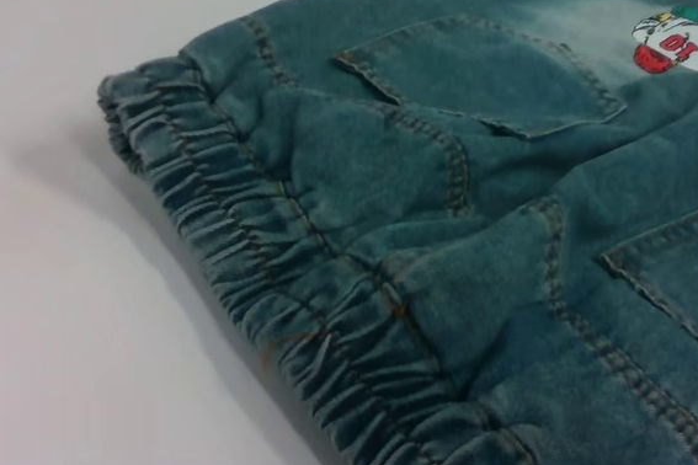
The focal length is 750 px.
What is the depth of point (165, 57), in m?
0.363
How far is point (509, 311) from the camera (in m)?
0.268
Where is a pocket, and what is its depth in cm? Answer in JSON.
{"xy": [465, 67], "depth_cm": 40.4}
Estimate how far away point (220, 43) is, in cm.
36.0
